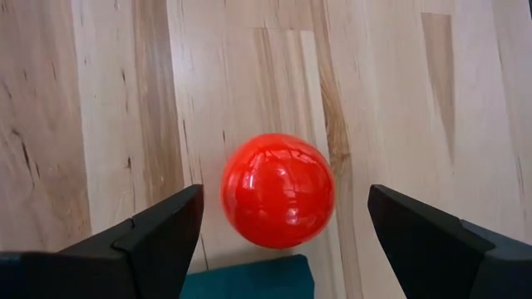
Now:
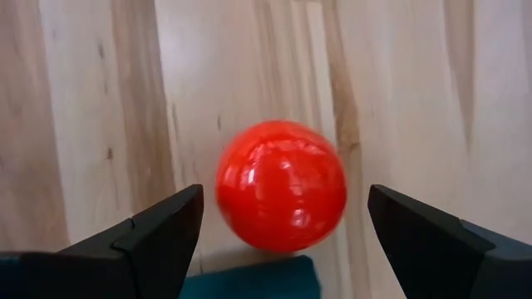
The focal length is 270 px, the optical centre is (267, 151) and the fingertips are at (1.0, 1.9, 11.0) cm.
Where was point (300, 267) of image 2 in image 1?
[296, 265]
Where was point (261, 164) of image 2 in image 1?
[260, 171]
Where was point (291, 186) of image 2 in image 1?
[286, 190]
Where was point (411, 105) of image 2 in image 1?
[396, 120]
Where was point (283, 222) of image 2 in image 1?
[280, 221]
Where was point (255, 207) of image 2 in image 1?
[255, 208]
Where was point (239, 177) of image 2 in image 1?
[241, 182]
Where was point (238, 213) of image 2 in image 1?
[241, 214]
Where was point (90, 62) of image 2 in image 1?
[114, 84]
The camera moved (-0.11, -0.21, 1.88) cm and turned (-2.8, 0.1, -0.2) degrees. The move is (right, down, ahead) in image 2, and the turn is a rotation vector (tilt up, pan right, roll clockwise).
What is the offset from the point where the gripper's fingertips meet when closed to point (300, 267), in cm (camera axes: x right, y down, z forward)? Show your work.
Match in image 1: (296, 265)
Lens distortion: small
Corrected for the turn = (296, 265) rotated by (2.8, -0.1, 0.2) degrees = (295, 250)
Disparity in y = 250 − 267 = -17 px
Pixels from centre = 250 − 151 = 99 px
Depth = (focal length × move down − pixels from centre × move ahead) ÷ disparity = (270 × (-0.21) − 99 × 1.88) ÷ (-17) = (-56.7 − 186.12) ÷ (-17) = -242.82 ÷ (-17) = 14.3 cm
Right of the camera = (x − centre x) × depth ÷ focal length = (300 − 267) × 14.3 ÷ 270 = 1.7 cm
Down from the camera = (y − centre y) × depth ÷ focal length = (267 − 151) × 14.3 ÷ 270 = 6.1 cm
From the fingertips = (right, down, depth) − fingertips = (1.7, 6.1, 14.3) − (1.0, 1.9, 11.0) = (0.7, 4.2, 3.3) cm
Is that point where the fingertips would close? no
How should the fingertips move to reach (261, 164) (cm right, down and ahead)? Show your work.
Match in image 1: (260, 171)
Lens distortion: small
Corrected for the turn = (260, 171) rotated by (2.8, -0.1, 0.2) degrees = (259, 158)
Disparity in y = 158 − 164 = -6 px, too small to triangulate
Estimated depth ≈ 10.6 cm
Right of the camera = (x − centre x) × depth ÷ focal length = (261 − 267) × 10.6 ÷ 270 = -0.2 cm
Down from the camera = (y − centre y) × depth ÷ focal length = (164 − 151) × 10.6 ÷ 270 = 0.5 cm
From the fingertips = (right, down, depth) − fingertips = (-0.2, 0.5, 10.6) − (1.0, 1.9, 11.0) = (-1.2, -1.4, -0.4) cm
Is that point where the fingertips would close? maybe
